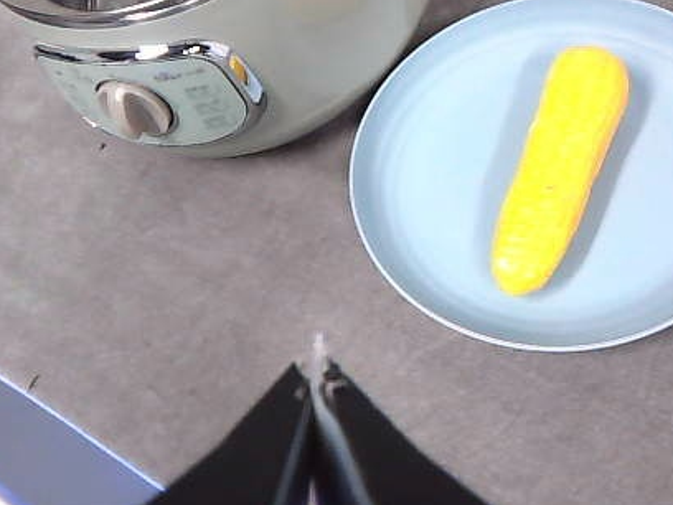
Is it the case that the point at (525, 286) is closer to the camera than the point at (137, 380)?
Answer:
yes
Is it the case that the point at (464, 353) is closer to the camera than the point at (174, 182)?
Answer:
yes
Is it the case that the point at (601, 114) is closer to the camera than the point at (131, 353)?
Answer:
yes
How far away from the viewer does the point at (538, 438) sit (centimetres)?
Answer:
33.9 centimetres
